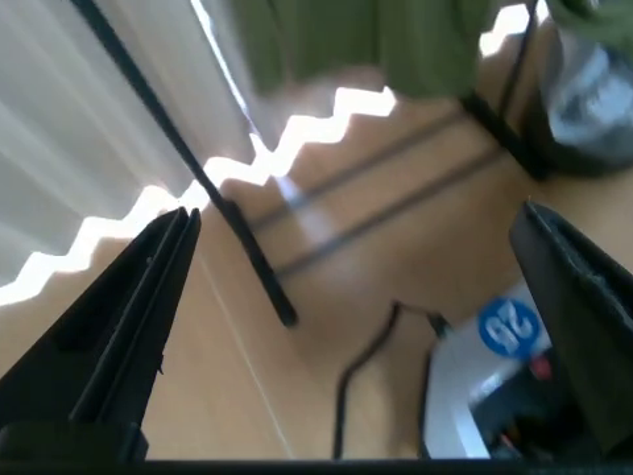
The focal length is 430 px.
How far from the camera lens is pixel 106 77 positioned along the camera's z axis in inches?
31.96

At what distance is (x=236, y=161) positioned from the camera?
3.795 feet

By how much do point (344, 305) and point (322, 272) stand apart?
0.104 m

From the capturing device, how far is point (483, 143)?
3.890ft

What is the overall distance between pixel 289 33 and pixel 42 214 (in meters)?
0.780

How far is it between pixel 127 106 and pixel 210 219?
0.395 metres

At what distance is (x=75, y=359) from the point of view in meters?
0.124

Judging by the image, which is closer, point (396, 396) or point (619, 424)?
point (619, 424)

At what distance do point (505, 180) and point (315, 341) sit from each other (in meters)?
0.649

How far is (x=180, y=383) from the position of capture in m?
1.018

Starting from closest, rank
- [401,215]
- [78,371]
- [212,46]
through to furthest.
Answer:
[78,371] → [212,46] → [401,215]

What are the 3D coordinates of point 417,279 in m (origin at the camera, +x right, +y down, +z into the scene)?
(0.242, 0.101, 1.047)

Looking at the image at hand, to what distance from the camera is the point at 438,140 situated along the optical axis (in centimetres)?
120.5

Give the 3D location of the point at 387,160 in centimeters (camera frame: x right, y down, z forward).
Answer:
(19.2, -21.6, 120.2)

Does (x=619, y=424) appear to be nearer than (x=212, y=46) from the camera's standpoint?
Yes

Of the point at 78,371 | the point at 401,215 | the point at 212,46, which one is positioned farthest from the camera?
the point at 401,215

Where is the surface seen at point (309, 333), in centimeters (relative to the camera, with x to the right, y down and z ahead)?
(-2.1, 22.7, 102.0)

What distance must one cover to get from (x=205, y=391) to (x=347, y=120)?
79.7cm

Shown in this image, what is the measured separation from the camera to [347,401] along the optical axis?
37.35 inches

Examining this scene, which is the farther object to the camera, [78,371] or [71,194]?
[71,194]

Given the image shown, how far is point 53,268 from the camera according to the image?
124.6cm

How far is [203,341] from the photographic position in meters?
1.066

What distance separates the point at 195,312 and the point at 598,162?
105.4cm
